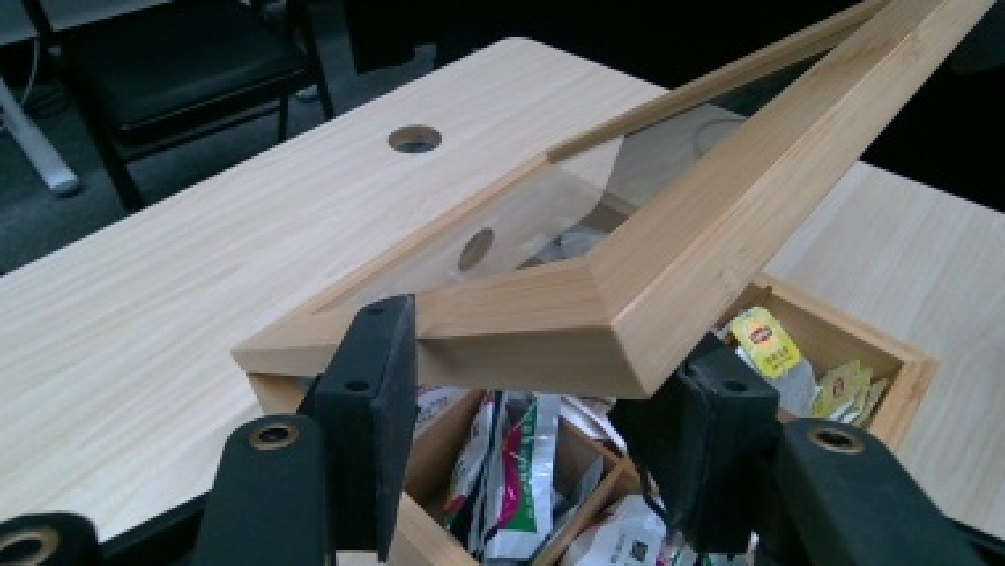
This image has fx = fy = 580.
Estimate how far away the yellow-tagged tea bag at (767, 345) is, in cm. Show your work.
True size ≈ 3.3 cm
Edge pixels: (745, 314), (787, 372)
Size in the image = sqrt((787 - 745)^2 + (372 - 314)^2) = 72 px
Depth = focal length * true size / size in the image = 580 * 3.3 / 72 = 26.6 cm
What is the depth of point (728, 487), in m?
0.074
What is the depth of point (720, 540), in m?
0.076
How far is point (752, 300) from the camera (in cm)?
30.6
